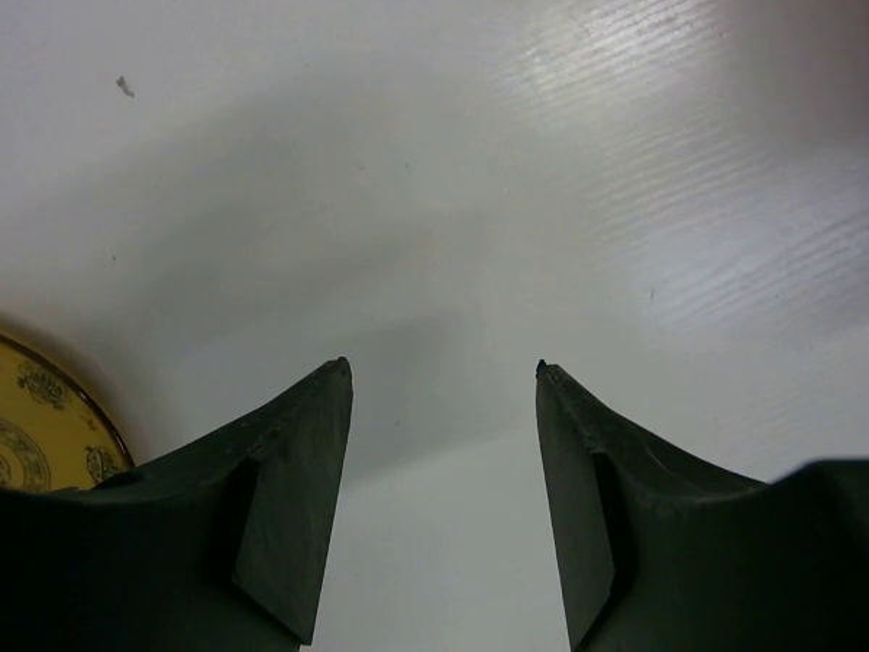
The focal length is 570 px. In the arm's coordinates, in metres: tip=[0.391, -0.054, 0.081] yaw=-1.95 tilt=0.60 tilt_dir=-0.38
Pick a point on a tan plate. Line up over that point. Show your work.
Tan plate: at (60, 442)
Going straight down, the gripper lands at: (451, 303)
Offset right in the image ≈ -0.161 m
Offset up in the image ≈ -0.057 m
Image right, in the arm's axes = (cos(yaw), sin(yaw)) = (cos(-1.95), sin(-1.95)) = (-0.370, -0.929)
Image up, in the arm's axes = (-sin(yaw), cos(yaw)) = (0.929, -0.370)
Move = offset right × image right + offset up × image up = -0.161 × (-0.370, -0.929) + (-0.057) × (0.929, -0.370) = (0.007, 0.171) m
Target = tip + move = (0.391, -0.054) + (0.007, 0.171) = (0.398, 0.117) m
Length of the move = √(0.007² + 0.171²) = 0.171 m
Lined up before moving (within 0.02 m)? 0.171 ≥ 0.02, so no
